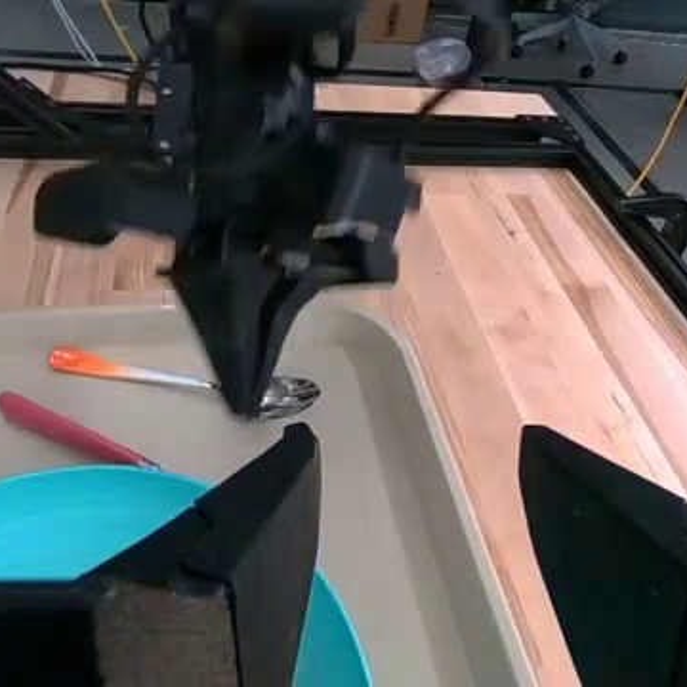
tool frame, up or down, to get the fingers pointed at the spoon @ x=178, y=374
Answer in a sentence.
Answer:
In the gripper frame, pointing straight at the spoon @ x=178, y=374 requires the gripper to move down.
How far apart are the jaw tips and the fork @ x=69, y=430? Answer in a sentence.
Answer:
The gap from the gripper tips to the fork @ x=69, y=430 is around 11.7 inches.
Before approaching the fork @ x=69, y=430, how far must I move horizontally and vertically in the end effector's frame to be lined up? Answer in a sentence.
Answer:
To center the fork @ x=69, y=430 on the tool axis, the gripper moves 7.1 inches left and 4.4 inches down.
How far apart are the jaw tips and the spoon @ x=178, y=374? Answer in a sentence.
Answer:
The gap from the gripper tips to the spoon @ x=178, y=374 is around 12.4 inches.
